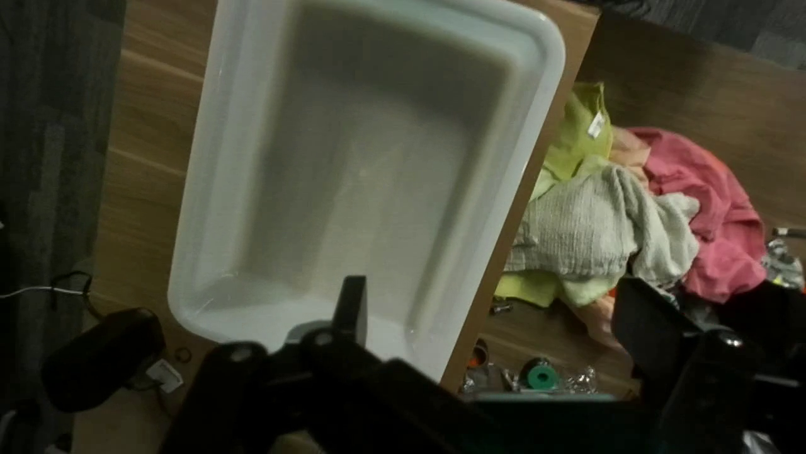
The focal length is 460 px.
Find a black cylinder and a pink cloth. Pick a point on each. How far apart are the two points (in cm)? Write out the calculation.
Black cylinder: at (104, 362), depth ≈ 74.3 cm
Pink cloth: at (711, 207), depth ≈ 66.8 cm
Offset in the image plane ≈ 95.7 cm
Depth offset = 74.3 - 66.8 = 7.5 cm
Total distance = √(offset in the image plane² + depth offset²) = √(95.7² + 7.5²) = 96.0 cm
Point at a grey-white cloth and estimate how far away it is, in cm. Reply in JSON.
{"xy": [578, 227], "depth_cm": 65.2}
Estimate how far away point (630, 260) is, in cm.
69.3
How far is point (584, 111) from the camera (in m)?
0.670
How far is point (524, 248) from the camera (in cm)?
69.5
